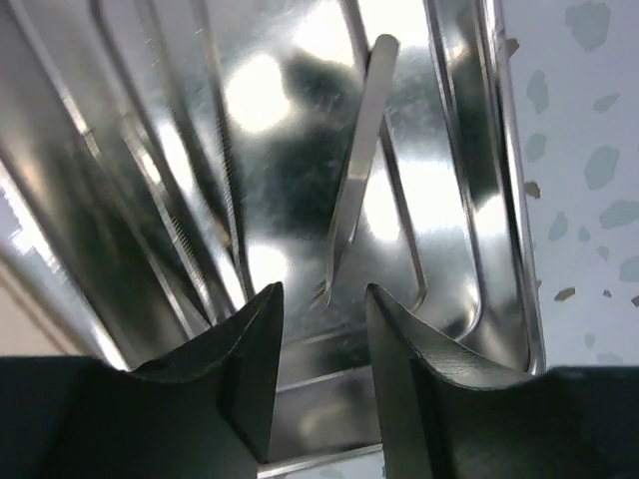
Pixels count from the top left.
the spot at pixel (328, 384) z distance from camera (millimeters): 210
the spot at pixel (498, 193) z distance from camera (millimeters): 169
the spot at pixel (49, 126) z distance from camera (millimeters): 146
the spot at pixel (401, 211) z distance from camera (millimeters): 172
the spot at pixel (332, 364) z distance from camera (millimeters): 205
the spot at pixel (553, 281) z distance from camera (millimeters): 188
